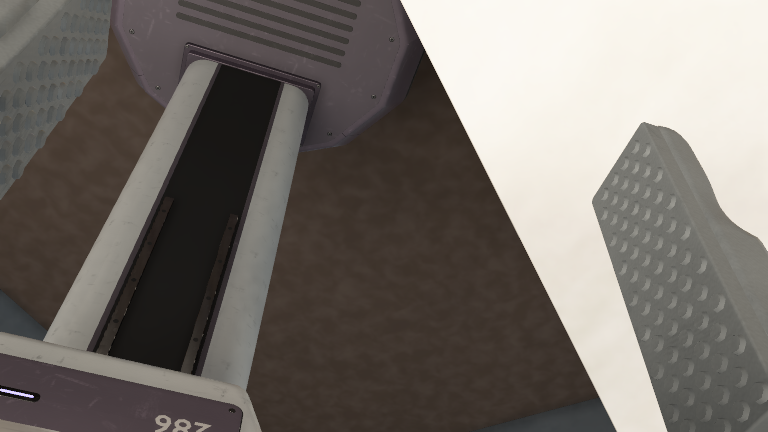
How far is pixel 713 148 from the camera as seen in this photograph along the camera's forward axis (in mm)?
671

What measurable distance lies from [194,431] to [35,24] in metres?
0.395

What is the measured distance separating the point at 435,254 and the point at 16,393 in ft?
4.526

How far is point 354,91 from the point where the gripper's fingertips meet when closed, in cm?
109.0

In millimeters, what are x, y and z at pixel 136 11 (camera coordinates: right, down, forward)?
(-391, -323, 1140)

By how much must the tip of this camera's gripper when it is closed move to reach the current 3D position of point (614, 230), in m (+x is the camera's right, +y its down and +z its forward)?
(0.047, 0.028, 0.002)

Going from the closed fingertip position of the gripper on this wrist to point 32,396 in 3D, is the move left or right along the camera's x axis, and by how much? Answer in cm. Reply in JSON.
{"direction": "left", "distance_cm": 21.2}

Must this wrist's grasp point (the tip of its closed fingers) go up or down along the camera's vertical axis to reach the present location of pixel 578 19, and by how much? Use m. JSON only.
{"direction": "up", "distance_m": 0.137}

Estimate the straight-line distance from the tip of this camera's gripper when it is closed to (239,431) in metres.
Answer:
0.376

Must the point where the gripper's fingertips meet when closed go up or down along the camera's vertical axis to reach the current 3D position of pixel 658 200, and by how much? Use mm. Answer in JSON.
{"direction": "down", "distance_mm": 22}

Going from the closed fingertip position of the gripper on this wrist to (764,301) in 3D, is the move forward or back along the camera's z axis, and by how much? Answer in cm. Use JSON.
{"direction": "back", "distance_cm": 3.7}

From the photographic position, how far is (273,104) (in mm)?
1128

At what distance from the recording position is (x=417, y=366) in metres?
2.031

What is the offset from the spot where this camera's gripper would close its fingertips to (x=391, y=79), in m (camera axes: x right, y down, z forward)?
(0.013, -0.202, 1.058)

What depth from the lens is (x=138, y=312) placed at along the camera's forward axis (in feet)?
2.441

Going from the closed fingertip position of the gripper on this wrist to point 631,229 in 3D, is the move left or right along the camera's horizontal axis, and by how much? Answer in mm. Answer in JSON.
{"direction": "right", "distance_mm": 48}

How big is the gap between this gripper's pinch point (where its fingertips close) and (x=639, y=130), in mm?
54

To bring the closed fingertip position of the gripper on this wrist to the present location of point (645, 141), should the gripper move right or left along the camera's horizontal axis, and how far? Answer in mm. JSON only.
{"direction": "right", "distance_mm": 53}

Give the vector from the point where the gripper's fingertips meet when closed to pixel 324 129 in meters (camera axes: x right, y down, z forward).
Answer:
(-0.103, -0.126, 1.120)

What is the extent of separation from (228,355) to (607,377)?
45.4cm
